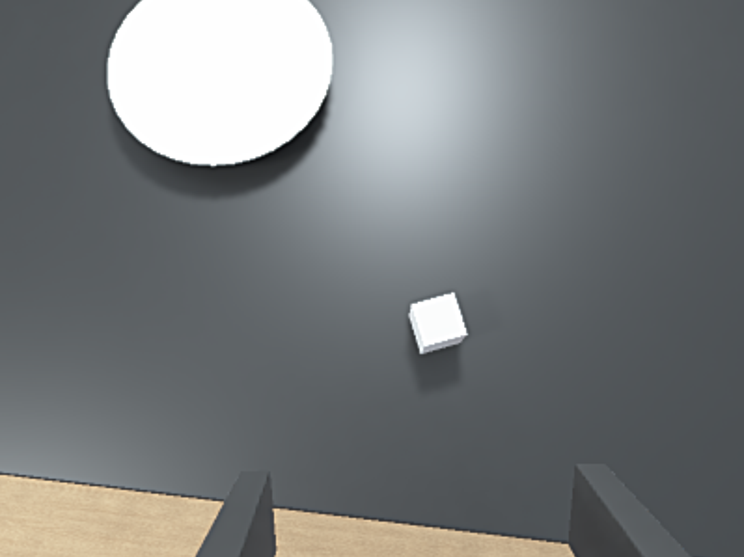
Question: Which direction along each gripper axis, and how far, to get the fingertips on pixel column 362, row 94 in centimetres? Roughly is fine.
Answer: left 2; up 15; forward 41

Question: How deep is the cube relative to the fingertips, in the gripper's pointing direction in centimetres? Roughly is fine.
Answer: 28

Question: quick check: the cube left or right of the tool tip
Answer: right

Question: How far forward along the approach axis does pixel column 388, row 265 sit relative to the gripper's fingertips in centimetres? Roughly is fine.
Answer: 34

